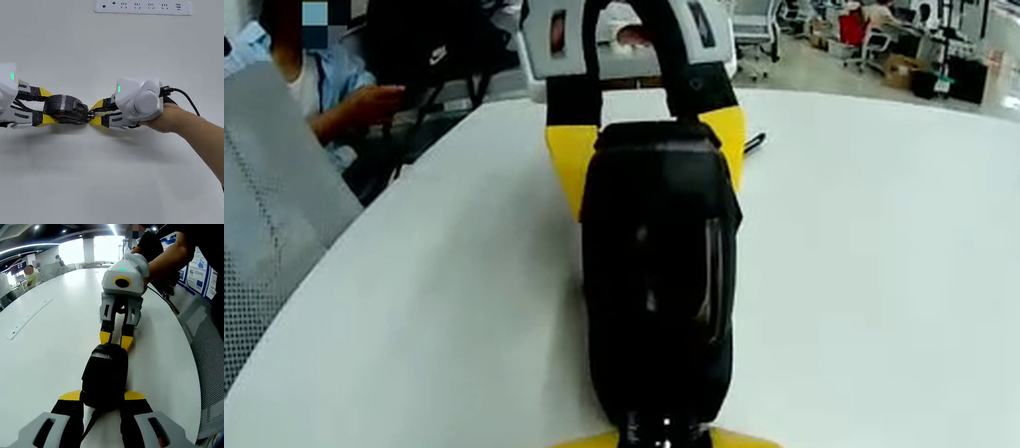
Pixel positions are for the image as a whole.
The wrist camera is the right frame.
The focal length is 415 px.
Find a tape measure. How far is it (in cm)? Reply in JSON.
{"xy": [656, 274], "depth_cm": 10.8}
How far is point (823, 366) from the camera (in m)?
0.155
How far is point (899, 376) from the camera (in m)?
0.147
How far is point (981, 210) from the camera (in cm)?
26.0
